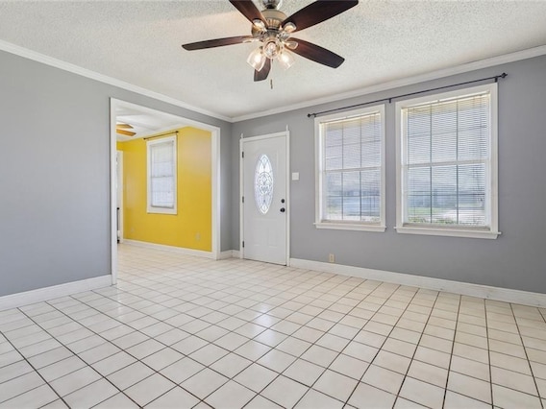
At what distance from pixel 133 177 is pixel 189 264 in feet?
11.4

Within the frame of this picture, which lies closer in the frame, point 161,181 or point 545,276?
point 545,276

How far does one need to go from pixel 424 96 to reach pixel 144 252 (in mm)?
5854

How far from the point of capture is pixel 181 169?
6.02 meters

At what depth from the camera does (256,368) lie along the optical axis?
1.87 m

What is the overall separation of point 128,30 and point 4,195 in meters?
2.09

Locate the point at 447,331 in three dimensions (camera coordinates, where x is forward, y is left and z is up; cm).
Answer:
(232, -148, -108)

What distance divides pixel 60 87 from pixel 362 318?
13.6 feet

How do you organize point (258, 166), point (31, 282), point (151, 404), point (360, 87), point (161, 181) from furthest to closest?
point (161, 181), point (258, 166), point (360, 87), point (31, 282), point (151, 404)

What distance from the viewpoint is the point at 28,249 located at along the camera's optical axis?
3112 millimetres

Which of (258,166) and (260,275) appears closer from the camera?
(260,275)

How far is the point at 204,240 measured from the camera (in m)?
5.59

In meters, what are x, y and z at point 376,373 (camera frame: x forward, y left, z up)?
(1.78, -0.67, -1.09)

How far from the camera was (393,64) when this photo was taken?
10.5ft

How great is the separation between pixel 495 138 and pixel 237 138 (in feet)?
13.2

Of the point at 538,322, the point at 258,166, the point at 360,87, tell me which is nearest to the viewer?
the point at 538,322

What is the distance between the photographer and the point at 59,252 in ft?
10.9

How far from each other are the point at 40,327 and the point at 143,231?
14.6 feet

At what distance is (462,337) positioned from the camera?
222 centimetres

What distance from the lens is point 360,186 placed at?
4.02 meters

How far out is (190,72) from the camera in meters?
3.49

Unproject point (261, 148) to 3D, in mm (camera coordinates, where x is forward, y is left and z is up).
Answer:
(5103, 191, 1018)

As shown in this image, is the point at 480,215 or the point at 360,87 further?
the point at 360,87
